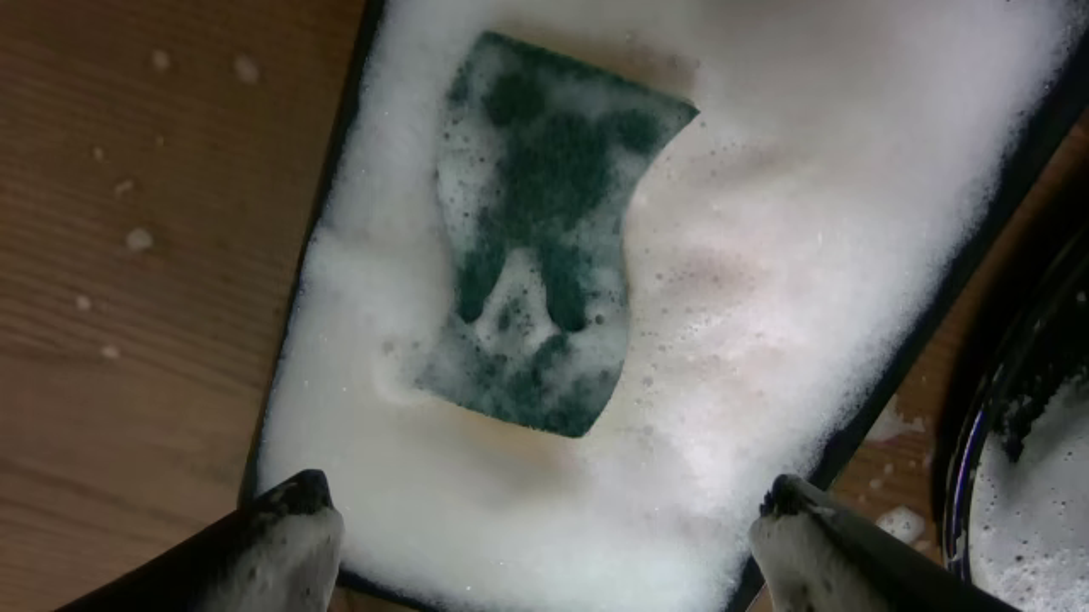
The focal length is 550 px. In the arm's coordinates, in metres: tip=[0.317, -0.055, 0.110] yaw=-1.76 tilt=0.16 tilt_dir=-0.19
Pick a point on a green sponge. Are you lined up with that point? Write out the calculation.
Green sponge: at (545, 238)
Spot straight below the gripper: (546, 316)
Gap right in the image ~ 0.000 m
Gap up in the image ~ 0.027 m
Image right, in the arm's axes = (cos(yaw), sin(yaw)) = (cos(-1.76), sin(-1.76)) = (-0.188, -0.982)
Image up, in the arm's axes = (-sin(yaw), cos(yaw)) = (0.982, -0.188)
Move = gap right * image right + gap up * image up = 0.000 * (-0.188, -0.982) + 0.027 * (0.982, -0.188) = (0.027, -0.005) m
Target = tip + move = (0.317, -0.055) + (0.027, -0.005) = (0.344, -0.060) m
Length of the move = sqrt(0.027**2 + (-0.005)**2) = 0.027 m
Lined up (within 0.02 m)? 0.027 >= 0.02, so no
